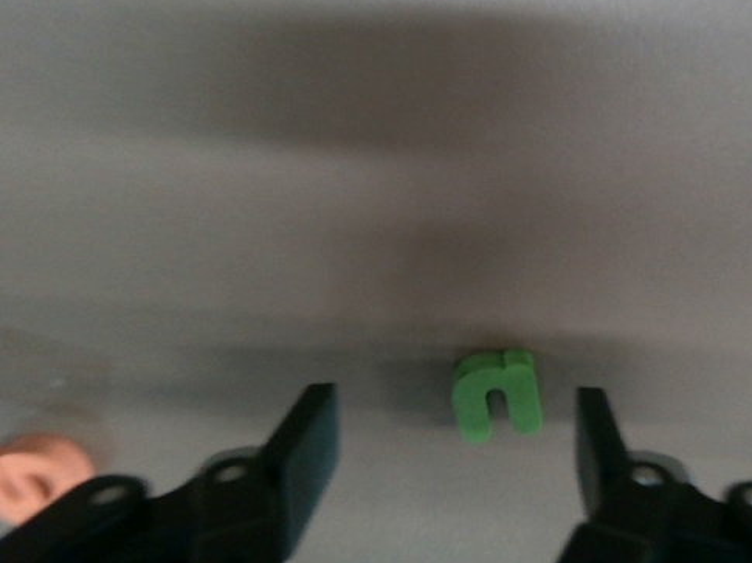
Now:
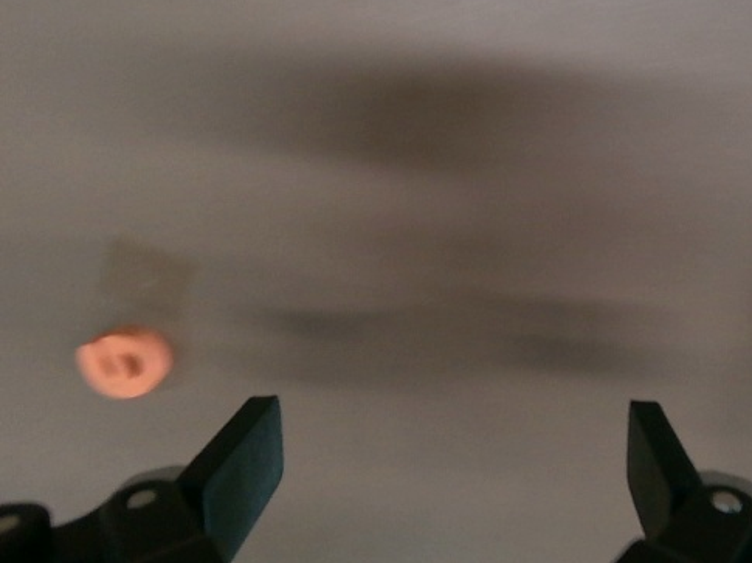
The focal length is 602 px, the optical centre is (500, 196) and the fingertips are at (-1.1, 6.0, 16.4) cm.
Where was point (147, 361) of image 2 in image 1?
[59, 478]
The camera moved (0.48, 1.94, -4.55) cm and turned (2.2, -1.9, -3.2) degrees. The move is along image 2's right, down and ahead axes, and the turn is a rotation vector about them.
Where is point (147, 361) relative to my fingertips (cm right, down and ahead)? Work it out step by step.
Same point in image 1: (59, 478)
Lens distortion: small
Without the rotation = (59, 478) rotated by (-2.2, 1.9, 3.2) degrees = (66, 475)
Disparity in y = 475 − 361 = 114 px
Pixels from centre = 475 − 196 = 279 px
Depth = (focal length × move down − pixels from centre × move ahead) / disparity = (602 × 1.94 − 279 × (-4.55)) / 114 = (1167.88 − (-1269.45)) / 114 = 2437.33 / 114 = 21.4 cm
Right of the camera ≈ -12.7 cm
Down from the camera ≈ 5.9 cm
Offset = (right, down, depth) − fingertips = (-12.7, 5.9, 21.4) − (-1.1, 6.0, 16.4) = (-11.6, -0.1, 5.0) cm
Would closing now pinch that exact spot? no
